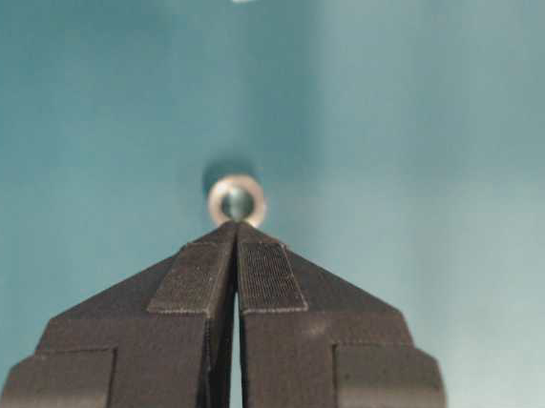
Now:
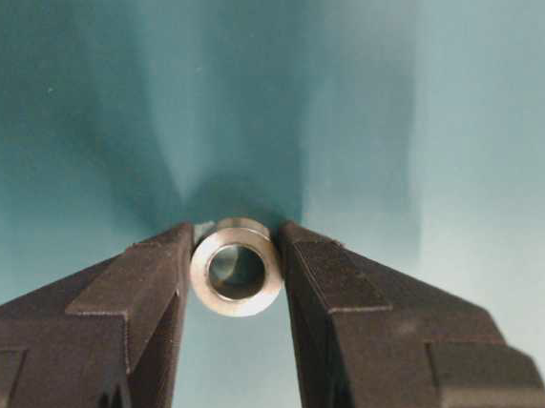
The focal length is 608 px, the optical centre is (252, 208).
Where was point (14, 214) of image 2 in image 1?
[117, 175]
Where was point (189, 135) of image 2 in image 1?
[227, 126]
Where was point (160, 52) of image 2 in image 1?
[212, 76]
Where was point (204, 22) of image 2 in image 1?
[238, 59]
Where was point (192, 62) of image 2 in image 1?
[230, 82]
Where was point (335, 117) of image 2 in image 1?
[316, 117]
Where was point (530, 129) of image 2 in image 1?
[435, 126]
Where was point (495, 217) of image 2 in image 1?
[417, 181]
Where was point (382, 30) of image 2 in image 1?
[343, 65]
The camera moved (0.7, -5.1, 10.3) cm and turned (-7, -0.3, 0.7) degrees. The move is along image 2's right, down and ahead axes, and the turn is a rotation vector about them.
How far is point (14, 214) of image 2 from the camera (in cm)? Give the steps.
In image 1: (117, 175)
Lens distortion: small
Without the rotation = (117, 175) rotated by (7, 0.3, -0.7) degrees = (118, 101)
Parallax in y = 101 - 214 = -113 px
Pixels from centre = 101 - 208 = -107 px
Depth = (focal length * move down - pixels from centre * move ahead) / parallax = (608 * (-5.1) - (-107) * 10.3) / (-113) = (-3100.8 - (-1102.1)) / (-113) = -1998.7 / (-113) = 17.7 cm
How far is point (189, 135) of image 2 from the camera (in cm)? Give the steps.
In image 1: (227, 126)
Lens distortion: small
Without the rotation = (227, 126) rotated by (7, 0.3, -0.7) degrees = (228, 49)
Parallax in y = 49 - 135 = -86 px
Pixels from centre = 49 - 208 = -159 px
Depth = (focal length * move down - pixels from centre * move ahead) / parallax = (608 * (-5.1) - (-159) * 10.3) / (-86) = (-3100.8 - (-1637.7)) / (-86) = -1463.1 / (-86) = 17.0 cm
